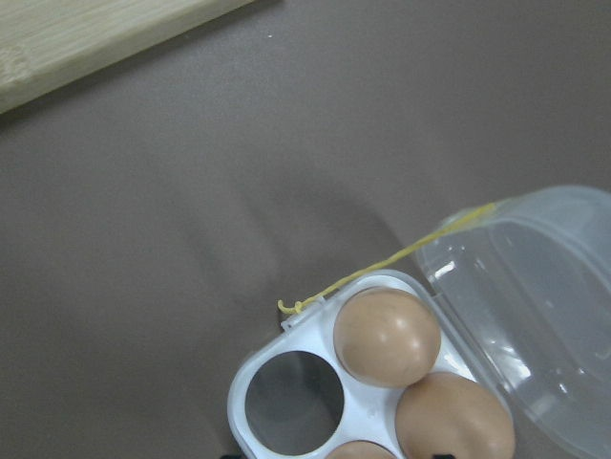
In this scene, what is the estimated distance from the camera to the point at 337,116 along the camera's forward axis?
24.4cm

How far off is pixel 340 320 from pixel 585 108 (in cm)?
21.4

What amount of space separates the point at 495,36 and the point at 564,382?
0.203m

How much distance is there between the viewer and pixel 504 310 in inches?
7.36

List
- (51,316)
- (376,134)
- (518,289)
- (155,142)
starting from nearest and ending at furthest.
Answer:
(518,289) → (51,316) → (155,142) → (376,134)

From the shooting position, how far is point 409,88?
25.5 centimetres

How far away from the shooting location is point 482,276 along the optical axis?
0.186 meters

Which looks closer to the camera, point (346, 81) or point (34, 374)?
point (34, 374)

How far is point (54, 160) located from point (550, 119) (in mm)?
277

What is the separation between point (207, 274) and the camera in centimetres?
21.8

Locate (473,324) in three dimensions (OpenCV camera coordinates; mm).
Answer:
(73, 41, 195)

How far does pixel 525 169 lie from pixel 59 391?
269 mm

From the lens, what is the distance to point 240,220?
22.5 centimetres

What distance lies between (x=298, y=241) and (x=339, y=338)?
2.37 inches

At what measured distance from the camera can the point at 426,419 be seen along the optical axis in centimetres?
17.8

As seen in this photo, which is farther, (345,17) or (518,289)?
(345,17)

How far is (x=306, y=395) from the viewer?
0.695 ft

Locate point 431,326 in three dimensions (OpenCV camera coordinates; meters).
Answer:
(0.049, 0.037, 0.174)

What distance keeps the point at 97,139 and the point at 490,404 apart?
21.3 centimetres

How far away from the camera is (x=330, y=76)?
24.7 cm

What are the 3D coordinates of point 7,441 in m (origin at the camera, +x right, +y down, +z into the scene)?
(-0.130, 0.091, 0.191)

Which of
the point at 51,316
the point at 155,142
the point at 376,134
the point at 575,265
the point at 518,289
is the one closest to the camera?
the point at 575,265
